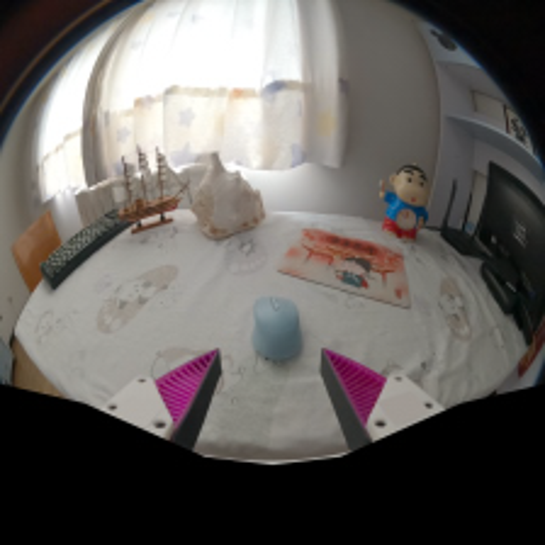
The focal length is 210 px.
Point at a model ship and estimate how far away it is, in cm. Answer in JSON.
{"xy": [152, 186], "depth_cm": 46.1}
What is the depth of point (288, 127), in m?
0.542
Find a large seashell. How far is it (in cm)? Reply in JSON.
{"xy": [225, 195], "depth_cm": 43.9}
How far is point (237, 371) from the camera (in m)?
0.234
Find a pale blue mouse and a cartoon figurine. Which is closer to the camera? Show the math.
Pale blue mouse: at (276, 327), depth ≈ 24.6 cm
Cartoon figurine: at (409, 203), depth ≈ 45.5 cm
Depths: 24.6 < 45.5
Closer to the camera: pale blue mouse
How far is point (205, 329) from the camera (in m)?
0.280
